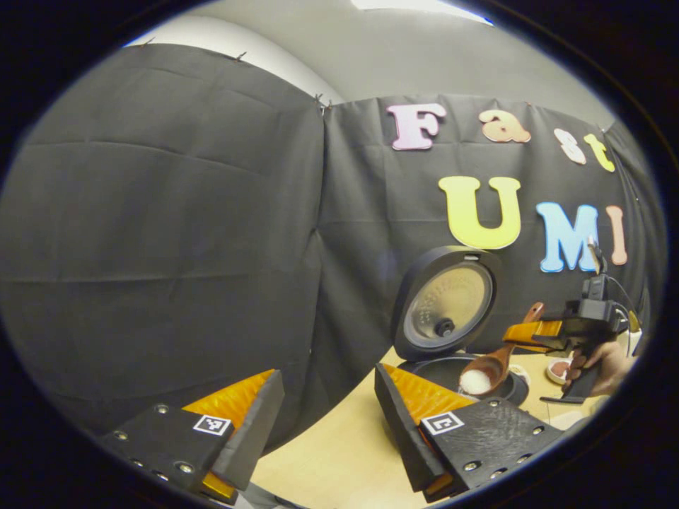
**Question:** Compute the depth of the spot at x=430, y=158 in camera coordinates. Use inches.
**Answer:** Around 32.8 inches.

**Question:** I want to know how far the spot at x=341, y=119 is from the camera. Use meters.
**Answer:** About 1.027 meters from the camera.

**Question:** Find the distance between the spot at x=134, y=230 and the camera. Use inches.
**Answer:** Approximately 15.7 inches.

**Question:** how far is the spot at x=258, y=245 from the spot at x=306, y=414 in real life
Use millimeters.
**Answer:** That's roughly 988 millimeters.

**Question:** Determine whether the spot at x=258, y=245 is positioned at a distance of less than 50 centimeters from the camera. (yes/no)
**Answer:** No.

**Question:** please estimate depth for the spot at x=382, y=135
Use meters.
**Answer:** I'd say 0.926 meters.

